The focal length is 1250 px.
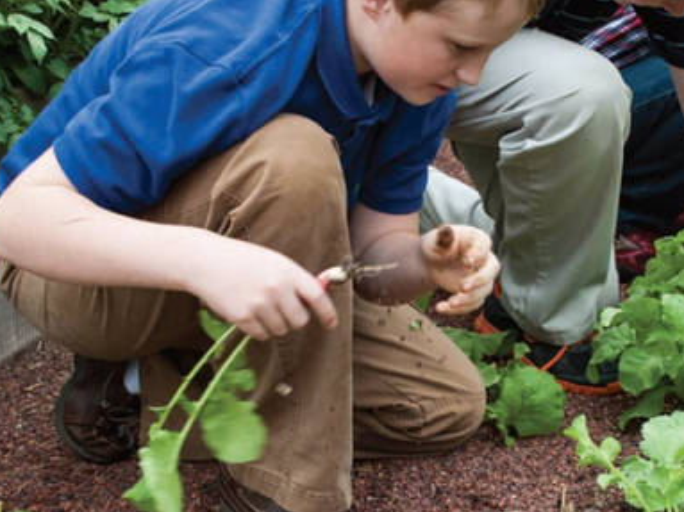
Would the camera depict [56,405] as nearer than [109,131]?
No

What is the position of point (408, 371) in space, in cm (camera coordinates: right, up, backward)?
(11, -19, -205)

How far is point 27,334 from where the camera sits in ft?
8.51

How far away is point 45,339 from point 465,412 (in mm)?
956

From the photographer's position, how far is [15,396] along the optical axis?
7.90ft

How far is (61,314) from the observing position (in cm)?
186

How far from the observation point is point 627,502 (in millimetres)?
1908

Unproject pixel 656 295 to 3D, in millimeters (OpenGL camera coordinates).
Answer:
(612, -80, -2400)

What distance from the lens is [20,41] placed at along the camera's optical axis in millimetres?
2328

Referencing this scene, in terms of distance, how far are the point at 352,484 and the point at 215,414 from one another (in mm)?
636

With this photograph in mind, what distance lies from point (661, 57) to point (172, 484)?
156cm

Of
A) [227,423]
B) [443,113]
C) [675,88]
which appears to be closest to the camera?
[227,423]

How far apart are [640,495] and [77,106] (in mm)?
946

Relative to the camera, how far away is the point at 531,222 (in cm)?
226

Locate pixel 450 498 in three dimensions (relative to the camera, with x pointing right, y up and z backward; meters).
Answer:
(0.17, -0.38, -2.00)

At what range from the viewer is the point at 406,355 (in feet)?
6.80

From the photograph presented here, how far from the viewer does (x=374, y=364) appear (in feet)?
6.74

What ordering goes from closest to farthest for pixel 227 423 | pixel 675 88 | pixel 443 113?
pixel 227 423
pixel 443 113
pixel 675 88

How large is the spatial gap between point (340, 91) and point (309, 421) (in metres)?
0.45

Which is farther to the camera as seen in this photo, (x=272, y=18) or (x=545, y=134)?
(x=545, y=134)

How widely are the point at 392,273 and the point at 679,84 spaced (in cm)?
81

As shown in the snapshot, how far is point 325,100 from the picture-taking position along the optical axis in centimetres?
172

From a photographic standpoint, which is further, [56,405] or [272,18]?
[56,405]
